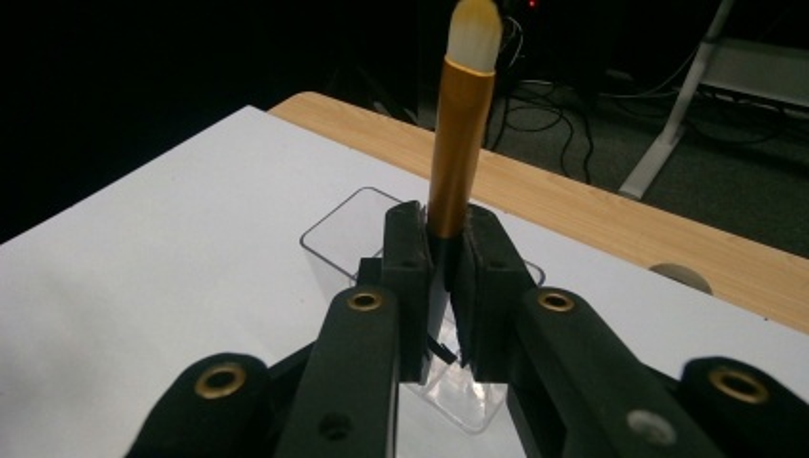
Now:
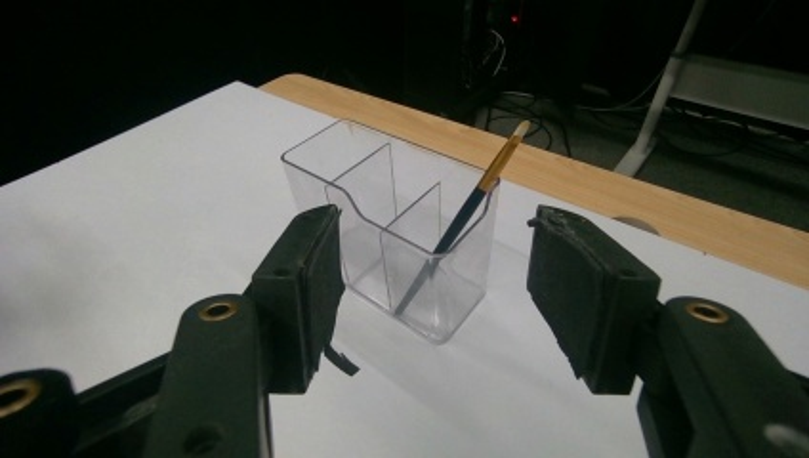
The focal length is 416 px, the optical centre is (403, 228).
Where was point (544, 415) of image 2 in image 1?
out of view
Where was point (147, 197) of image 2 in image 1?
[163, 248]
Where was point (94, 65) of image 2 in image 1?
[106, 81]
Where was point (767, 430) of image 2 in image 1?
on the gripper
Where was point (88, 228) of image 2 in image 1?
[105, 285]
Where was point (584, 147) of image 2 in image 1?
[607, 138]
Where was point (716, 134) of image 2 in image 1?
[749, 119]
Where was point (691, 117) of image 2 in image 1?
[722, 101]
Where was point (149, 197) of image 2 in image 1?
[165, 248]
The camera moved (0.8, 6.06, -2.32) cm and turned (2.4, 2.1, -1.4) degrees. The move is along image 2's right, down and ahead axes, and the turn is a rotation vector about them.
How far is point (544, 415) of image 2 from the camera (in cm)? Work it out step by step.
In image 1: out of view, so can't triangulate
Estimated depth ≈ 23.4 cm
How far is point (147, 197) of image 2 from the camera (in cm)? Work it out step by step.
In image 1: (163, 248)
Lens distortion: small
Corrected for the turn = (163, 248) rotated by (-2.4, -2.1, 1.4) degrees = (141, 260)
Shift in y = 260 - 197 = 63 px
Pixels from centre = 260 - 228 = 32 px
Depth = (focal length * move down - pixels from centre * move ahead) / shift = (416 * 6.06 - 32 * (-2.32)) / 63 = (2520.96 - (-74.24)) / 63 = 2595.2 / 63 = 41.2 cm
